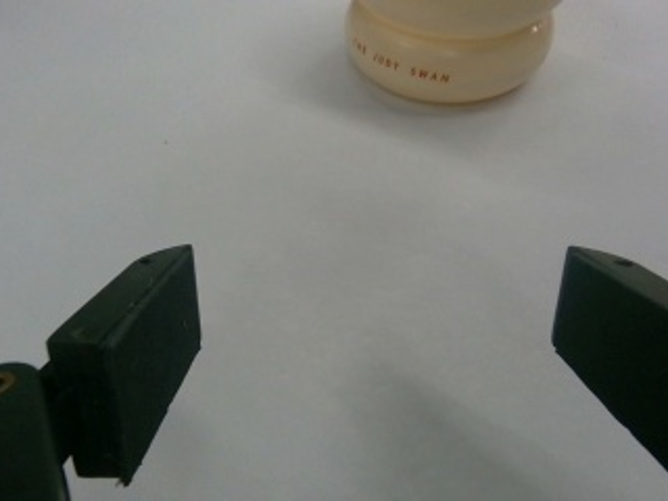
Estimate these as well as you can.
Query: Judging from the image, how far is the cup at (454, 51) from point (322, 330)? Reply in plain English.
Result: 131 mm
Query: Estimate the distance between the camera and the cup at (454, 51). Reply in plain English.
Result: Its depth is about 192 mm.
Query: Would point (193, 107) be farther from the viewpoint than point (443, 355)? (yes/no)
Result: Yes.
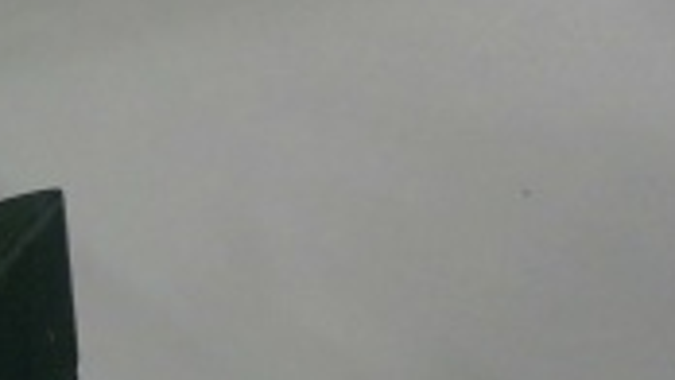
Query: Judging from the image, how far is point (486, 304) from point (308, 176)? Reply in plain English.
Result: 53 mm
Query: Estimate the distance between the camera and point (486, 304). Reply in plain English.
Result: Its depth is about 172 mm.
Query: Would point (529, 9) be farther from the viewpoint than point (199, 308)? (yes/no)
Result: Yes.
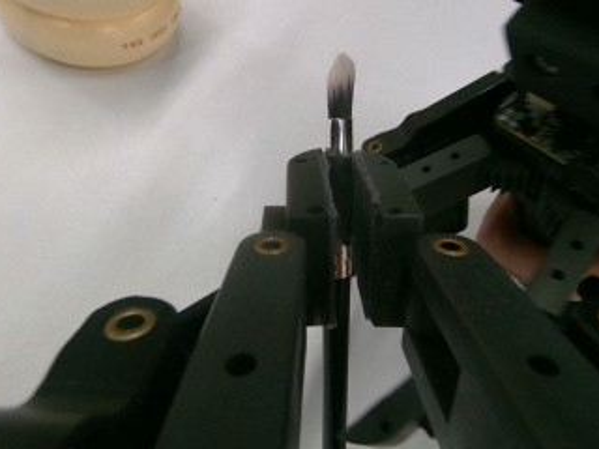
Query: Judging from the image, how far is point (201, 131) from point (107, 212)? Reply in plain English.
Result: 71 mm
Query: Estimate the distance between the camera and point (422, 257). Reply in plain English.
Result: Its depth is about 72 mm.
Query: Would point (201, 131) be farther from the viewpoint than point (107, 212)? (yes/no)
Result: Yes.
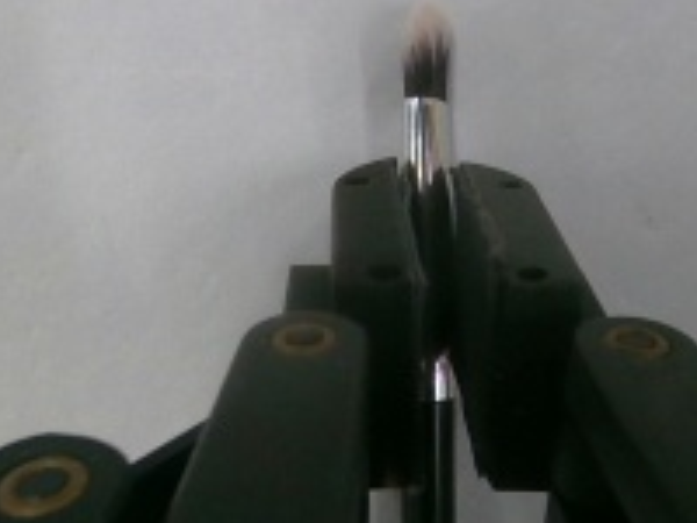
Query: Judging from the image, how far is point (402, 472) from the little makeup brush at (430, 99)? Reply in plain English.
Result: 50 mm
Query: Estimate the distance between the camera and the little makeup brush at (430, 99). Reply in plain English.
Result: Its depth is about 105 mm.
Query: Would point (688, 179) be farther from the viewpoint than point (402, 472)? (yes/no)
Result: Yes.
